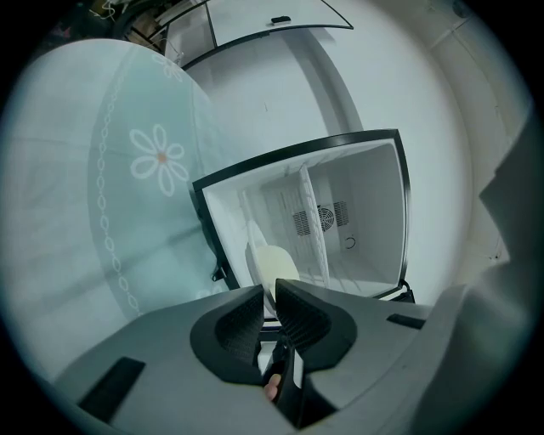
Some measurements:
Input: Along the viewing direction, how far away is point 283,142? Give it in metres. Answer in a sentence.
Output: Point 283,142 appears at a camera distance of 0.721 m.
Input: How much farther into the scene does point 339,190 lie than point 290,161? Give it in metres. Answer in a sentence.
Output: The extra depth of point 339,190 over point 290,161 is 0.189 m.
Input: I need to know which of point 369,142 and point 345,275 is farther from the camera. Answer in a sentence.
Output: Comparing point 369,142 with point 345,275, the object at greater depth is point 345,275.
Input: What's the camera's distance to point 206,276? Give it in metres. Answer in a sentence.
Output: The z-distance from the camera to point 206,276 is 0.243 m.
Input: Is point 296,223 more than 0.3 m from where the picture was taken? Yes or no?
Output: Yes
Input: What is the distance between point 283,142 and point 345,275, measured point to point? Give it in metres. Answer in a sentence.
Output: Taking depth into account, point 283,142 and point 345,275 are 0.762 m apart.
